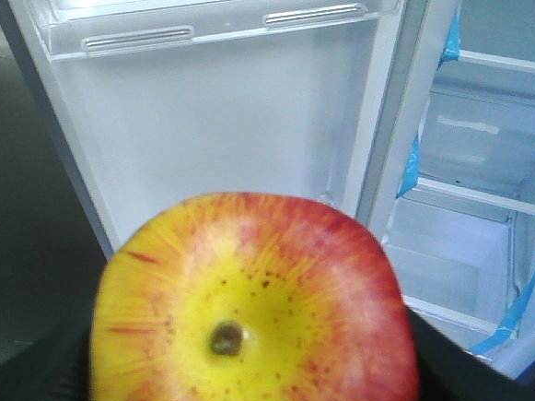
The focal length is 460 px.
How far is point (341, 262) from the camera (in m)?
0.09
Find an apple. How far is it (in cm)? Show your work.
Pixel: (251, 295)
Endpoints: (93, 317), (406, 317)
Size in the image = 406 - 93 = 313 px
Physical size ≈ 6.0 cm
Distance = focal length * physical size / size in the image = 460 * 6.0 / 313 = 8.8 cm
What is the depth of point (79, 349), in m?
0.09
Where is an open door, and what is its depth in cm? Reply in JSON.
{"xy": [224, 120], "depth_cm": 49.5}
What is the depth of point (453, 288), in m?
1.19
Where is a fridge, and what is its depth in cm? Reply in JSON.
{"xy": [472, 230], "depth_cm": 114.2}
